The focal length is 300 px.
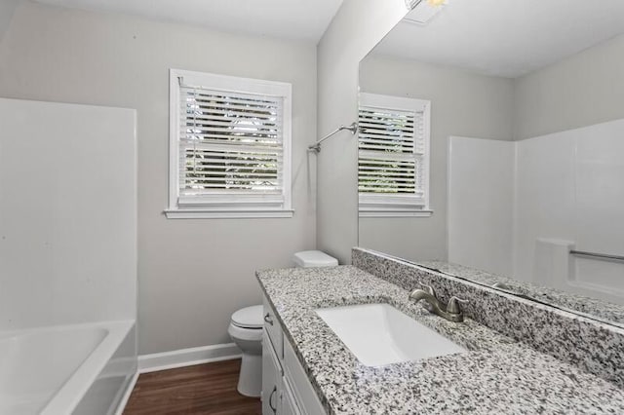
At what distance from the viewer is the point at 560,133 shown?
0.80 m

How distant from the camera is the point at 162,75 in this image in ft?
7.18

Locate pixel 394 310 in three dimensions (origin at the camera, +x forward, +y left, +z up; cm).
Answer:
(115, -31, -39)

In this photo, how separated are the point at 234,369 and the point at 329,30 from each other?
2572 millimetres

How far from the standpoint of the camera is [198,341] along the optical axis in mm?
2281

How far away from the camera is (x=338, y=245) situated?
2.11m

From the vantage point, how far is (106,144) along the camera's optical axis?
2.04 metres

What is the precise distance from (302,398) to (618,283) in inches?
31.9

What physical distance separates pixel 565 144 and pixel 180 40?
240 centimetres

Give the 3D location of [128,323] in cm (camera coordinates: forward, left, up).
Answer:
(204, 123, -78)

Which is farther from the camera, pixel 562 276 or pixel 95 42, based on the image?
pixel 95 42

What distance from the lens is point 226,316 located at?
7.69 feet

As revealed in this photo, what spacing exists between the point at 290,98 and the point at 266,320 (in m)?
1.76

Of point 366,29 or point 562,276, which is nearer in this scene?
point 562,276

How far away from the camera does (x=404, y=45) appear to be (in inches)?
54.4

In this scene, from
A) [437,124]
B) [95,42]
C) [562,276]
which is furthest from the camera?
[95,42]

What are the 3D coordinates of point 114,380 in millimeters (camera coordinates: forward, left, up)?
(1688, 1094, -959)

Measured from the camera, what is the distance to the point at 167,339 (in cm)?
222

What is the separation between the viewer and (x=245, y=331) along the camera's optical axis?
6.08 ft

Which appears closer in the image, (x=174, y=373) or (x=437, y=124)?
(x=437, y=124)

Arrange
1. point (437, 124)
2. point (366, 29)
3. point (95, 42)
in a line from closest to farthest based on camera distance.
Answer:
point (437, 124) < point (366, 29) < point (95, 42)

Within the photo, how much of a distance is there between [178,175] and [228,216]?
46 centimetres

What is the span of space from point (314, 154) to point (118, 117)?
142 centimetres
